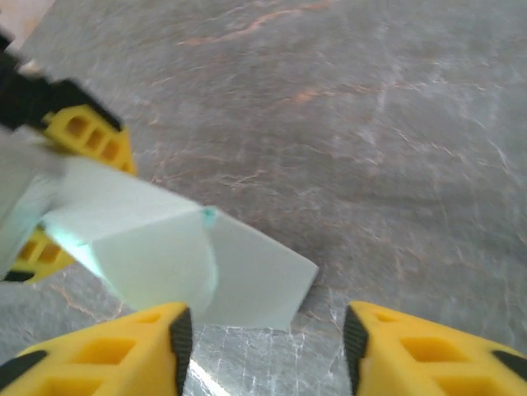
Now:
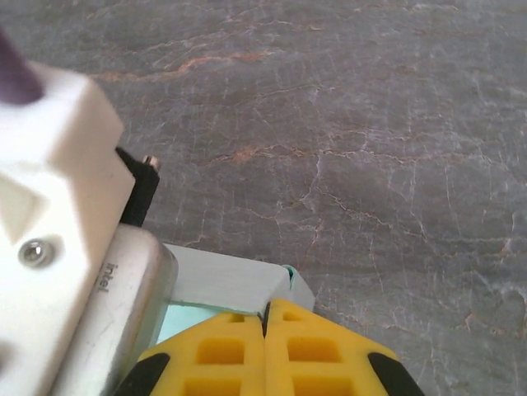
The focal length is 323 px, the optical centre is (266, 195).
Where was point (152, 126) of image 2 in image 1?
[224, 78]
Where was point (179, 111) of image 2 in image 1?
[248, 63]
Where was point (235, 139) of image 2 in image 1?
[297, 82]
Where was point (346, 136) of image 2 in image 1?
[415, 68]
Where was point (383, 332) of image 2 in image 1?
[445, 268]
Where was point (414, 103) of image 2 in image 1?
[504, 24]
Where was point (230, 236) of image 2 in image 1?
[286, 170]
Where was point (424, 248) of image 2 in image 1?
[505, 180]
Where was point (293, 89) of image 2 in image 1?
[360, 29]
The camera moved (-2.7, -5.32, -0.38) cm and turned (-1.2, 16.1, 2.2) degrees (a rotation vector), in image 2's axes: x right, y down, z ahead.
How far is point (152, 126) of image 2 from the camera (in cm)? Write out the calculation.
In image 1: (224, 78)
Lens distortion: small
With the camera's turn undone = (224, 78) rotated by (1.2, -16.1, -2.2) degrees = (119, 64)
Parallax in y = 64 - 126 = -62 px
Pixels from centre = 64 - 195 = -131 px
Depth = (focal length * move down - pixels from centre * move ahead) / parallax = (323 * (-5.32) - (-131) * (-0.38)) / (-62) = (-1718.36 - 49.78) / (-62) = -1768.14 / (-62) = 28.5 cm
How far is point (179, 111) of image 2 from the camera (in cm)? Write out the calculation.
In image 1: (248, 63)
Lens distortion: small
With the camera's turn undone = (248, 63) rotated by (1.2, -16.1, -2.2) degrees = (147, 49)
Parallax in y = 49 - 111 = -62 px
Pixels from centre = 49 - 195 = -146 px
Depth = (focal length * move down - pixels from centre * move ahead) / parallax = (323 * (-5.32) - (-146) * (-0.38)) / (-62) = (-1718.36 - 55.48) / (-62) = -1773.84 / (-62) = 28.6 cm
